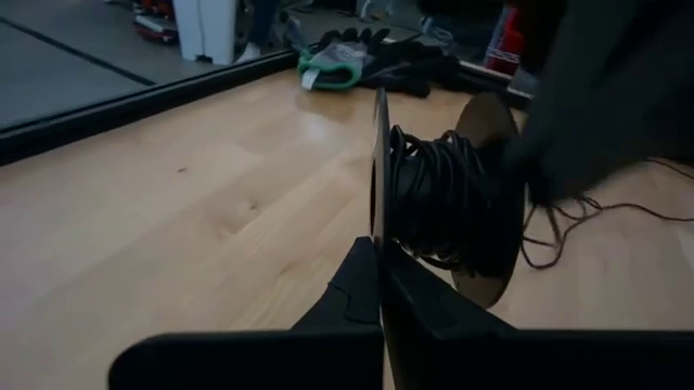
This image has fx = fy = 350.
gripper to the small black spool at (504, 234): go left or go right?

right

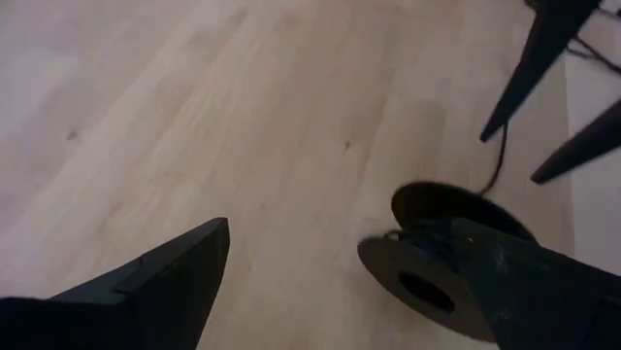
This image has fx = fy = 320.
gripper to the round black spool at (417, 276): go left or go right?

right

